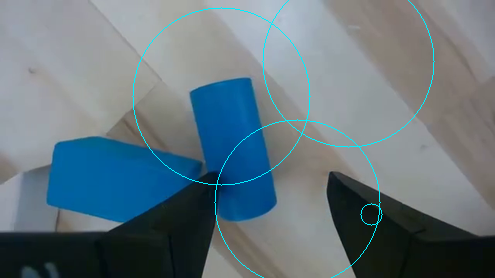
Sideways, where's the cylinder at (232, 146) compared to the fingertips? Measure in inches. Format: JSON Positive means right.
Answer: {"right_in": -0.7}
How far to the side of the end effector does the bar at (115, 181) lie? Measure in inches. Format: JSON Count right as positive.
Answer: {"right_in": -2.8}
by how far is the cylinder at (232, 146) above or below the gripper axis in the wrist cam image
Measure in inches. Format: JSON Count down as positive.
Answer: {"down_in": -0.6}
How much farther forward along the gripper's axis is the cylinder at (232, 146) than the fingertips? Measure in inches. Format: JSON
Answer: {"estimate_in": 0.2}
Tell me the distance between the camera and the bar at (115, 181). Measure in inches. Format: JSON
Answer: {"estimate_in": 4.4}
